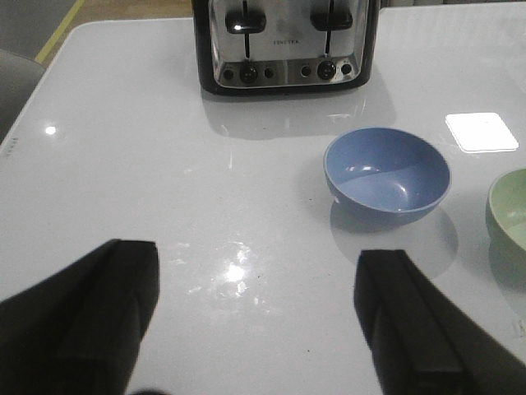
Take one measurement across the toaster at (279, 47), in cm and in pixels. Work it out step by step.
Real size ~ 25.9 cm
Endpoints: (196, 47), (373, 47)
Size in the image = 373 - 196 = 177 px
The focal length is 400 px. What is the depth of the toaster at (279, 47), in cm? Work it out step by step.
Depth = focal length * real size / size in the image = 400 * 25.9 / 177 = 58.5 cm
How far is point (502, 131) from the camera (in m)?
0.563
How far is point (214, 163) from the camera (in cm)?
53.9
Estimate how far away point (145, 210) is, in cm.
48.5
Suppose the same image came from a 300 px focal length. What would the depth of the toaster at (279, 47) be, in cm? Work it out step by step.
Depth = focal length * real size / size in the image = 300 * 25.9 / 177 = 43.9 cm
